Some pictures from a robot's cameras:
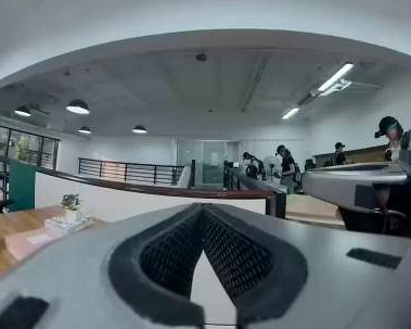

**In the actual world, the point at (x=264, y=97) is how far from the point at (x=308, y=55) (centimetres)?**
219

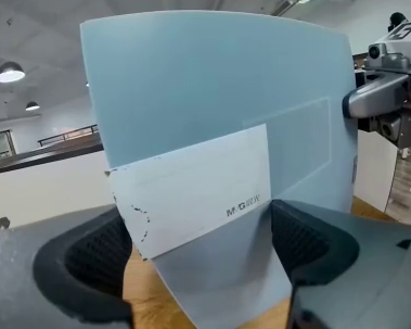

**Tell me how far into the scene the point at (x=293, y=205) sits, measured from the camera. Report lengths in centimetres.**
8

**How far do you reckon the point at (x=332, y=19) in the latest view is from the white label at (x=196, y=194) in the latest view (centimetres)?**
567

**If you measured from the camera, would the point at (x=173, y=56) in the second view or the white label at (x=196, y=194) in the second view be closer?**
point at (x=173, y=56) in the second view

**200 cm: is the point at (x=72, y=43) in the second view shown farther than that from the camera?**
Yes.

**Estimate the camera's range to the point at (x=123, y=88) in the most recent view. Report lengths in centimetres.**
5

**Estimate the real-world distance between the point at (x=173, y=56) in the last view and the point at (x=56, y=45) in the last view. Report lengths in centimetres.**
535

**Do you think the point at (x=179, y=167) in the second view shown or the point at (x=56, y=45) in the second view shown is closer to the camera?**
point at (x=179, y=167) in the second view shown

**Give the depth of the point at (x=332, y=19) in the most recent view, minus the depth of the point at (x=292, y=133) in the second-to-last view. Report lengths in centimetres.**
-321

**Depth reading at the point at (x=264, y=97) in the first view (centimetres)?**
475

